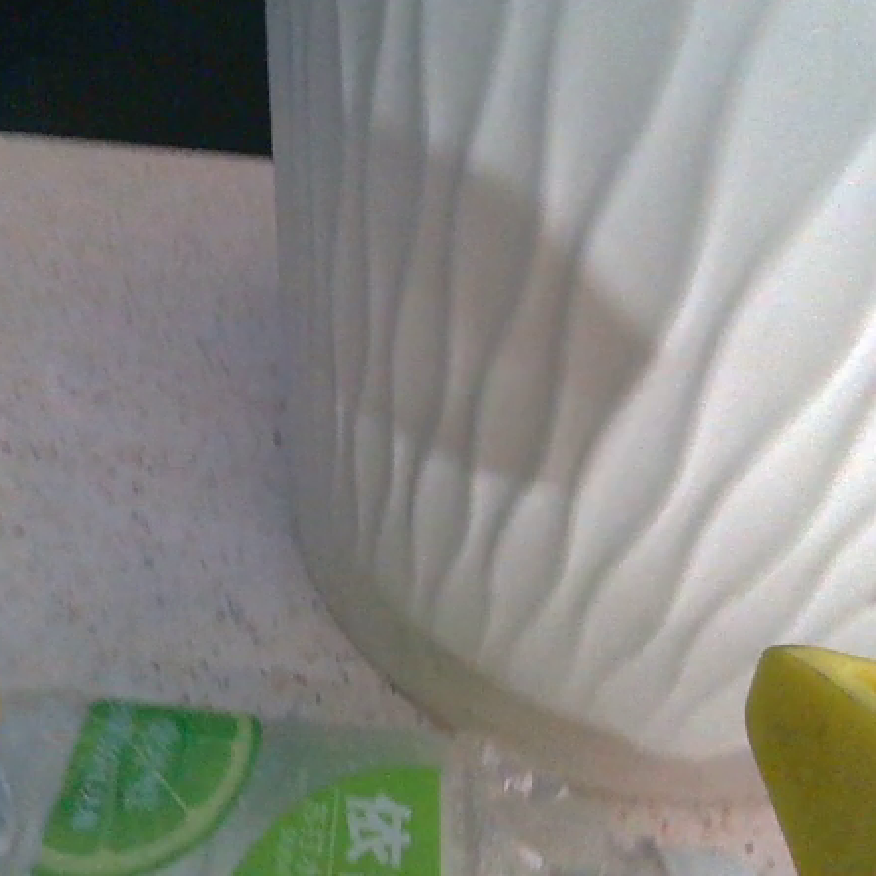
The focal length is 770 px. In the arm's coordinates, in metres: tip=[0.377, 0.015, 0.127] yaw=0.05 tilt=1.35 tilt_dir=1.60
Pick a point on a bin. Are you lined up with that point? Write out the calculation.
Bin: at (615, 323)
Where the gripper would land, going straight down: (332, 871)
Offset right in the image ≈ 0.032 m
Offset up in the image ≈ 0.041 m
Image right, in the arm's axes = (cos(yaw), sin(yaw)) = (cos(0.05), sin(0.05)) = (0.999, 0.050)
Image up, in the arm's axes = (-sin(yaw), cos(yaw)) = (-0.050, 0.999)
Move = offset right × image right + offset up × image up = 0.032 × (0.999, 0.050) + 0.041 × (-0.050, 0.999) = (0.030, 0.043) m
Goal = tip + move = (0.377, 0.015) + (0.030, 0.043) = (0.407, 0.058) m
Distance to move = √(0.030² + 0.043²) = 0.052 m
Lined up (within 0.02 m)? 0.052 ≥ 0.02, so no
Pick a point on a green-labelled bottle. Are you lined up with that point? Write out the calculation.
Green-labelled bottle: at (319, 809)
Where the gripper would land, going straight down: (332, 871)
Offset right in the image ≈ -0.002 m
Offset up in the image ≈ 0.010 m
Image right, in the arm's axes = (cos(yaw), sin(yaw)) = (cos(0.05), sin(0.05)) = (0.999, 0.050)
Image up, in the arm's axes = (-sin(yaw), cos(yaw)) = (-0.050, 0.999)
Move = offset right × image right + offset up × image up = -0.002 × (0.999, 0.050) + 0.010 × (-0.050, 0.999) = (-0.002, 0.010) m
Goal = tip + move = (0.377, 0.015) + (-0.002, 0.010) = (0.375, 0.025) m
Distance to move = √((-0.002)² + 0.010²) = 0.010 m
Lined up (within 0.02 m)? 0.010 < 0.02, so yes
